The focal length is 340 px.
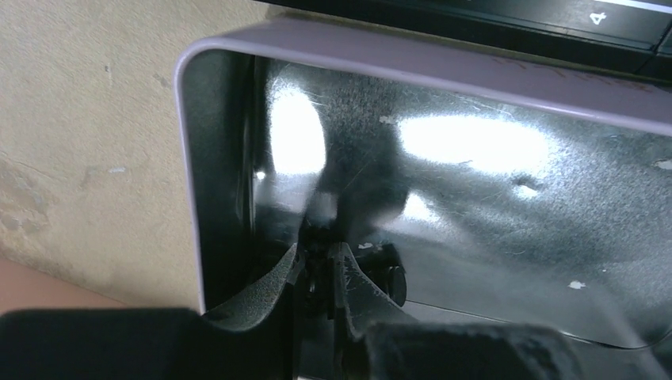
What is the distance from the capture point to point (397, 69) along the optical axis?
0.07m

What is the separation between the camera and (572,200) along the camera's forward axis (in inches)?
4.83

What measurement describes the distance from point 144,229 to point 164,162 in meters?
0.04

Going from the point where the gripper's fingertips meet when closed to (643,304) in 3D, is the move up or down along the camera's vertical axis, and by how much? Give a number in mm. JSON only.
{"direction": "down", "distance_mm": 22}

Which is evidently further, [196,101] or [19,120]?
[19,120]

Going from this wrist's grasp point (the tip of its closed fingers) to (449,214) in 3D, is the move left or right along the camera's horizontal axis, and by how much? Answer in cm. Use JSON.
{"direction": "right", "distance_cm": 5.1}

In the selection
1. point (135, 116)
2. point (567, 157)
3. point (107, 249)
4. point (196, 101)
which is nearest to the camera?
point (196, 101)

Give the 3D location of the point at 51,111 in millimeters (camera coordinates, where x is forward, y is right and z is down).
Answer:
(140, -121, -34)

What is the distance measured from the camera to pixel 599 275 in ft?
0.45

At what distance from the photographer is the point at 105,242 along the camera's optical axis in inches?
7.07

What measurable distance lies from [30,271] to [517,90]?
266mm

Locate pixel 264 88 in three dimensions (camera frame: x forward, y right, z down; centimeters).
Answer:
(11.7, -2.6, -3.6)

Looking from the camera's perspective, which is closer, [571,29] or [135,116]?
[571,29]

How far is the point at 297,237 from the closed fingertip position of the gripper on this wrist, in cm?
1.3

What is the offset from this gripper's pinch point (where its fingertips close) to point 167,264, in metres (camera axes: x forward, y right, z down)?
(0.033, -0.085, 0.013)

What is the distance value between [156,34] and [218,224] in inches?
2.74

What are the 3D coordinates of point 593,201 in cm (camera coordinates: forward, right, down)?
(12.1, 9.1, 0.3)

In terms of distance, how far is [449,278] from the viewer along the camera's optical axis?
152mm

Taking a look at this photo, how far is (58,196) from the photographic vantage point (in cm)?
16.6

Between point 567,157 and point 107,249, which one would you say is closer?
point 567,157

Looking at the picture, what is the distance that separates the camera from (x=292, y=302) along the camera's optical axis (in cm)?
8.8

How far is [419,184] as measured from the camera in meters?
0.13

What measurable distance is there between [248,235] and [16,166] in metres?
0.12

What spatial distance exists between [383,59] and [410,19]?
0.03m

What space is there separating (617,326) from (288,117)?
6.69 inches

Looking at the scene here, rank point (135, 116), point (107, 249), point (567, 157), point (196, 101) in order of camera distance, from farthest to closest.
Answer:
1. point (107, 249)
2. point (135, 116)
3. point (567, 157)
4. point (196, 101)

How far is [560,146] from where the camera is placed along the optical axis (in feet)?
0.37
